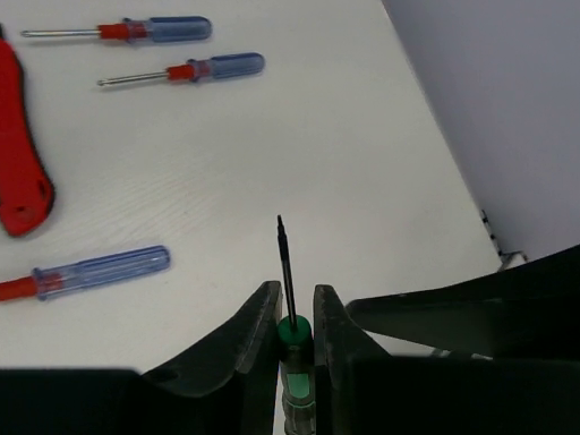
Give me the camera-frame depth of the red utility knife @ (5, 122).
12.2 inches
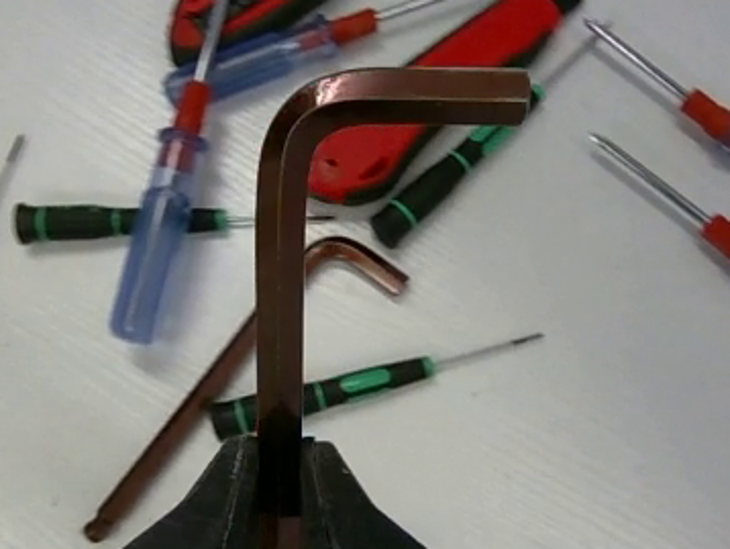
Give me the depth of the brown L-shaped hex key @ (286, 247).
5.0 inches
